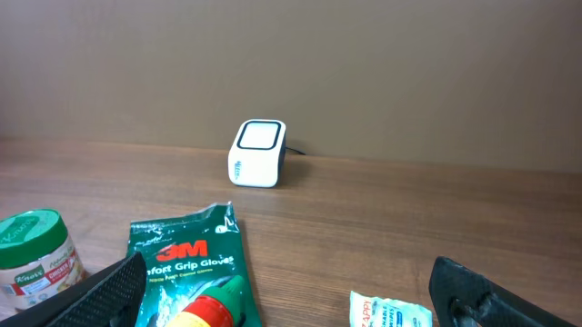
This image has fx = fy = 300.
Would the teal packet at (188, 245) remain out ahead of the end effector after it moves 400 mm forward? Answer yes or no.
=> no
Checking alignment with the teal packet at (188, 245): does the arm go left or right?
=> left
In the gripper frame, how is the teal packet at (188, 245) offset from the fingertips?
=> left 123 mm, down 170 mm and forward 211 mm
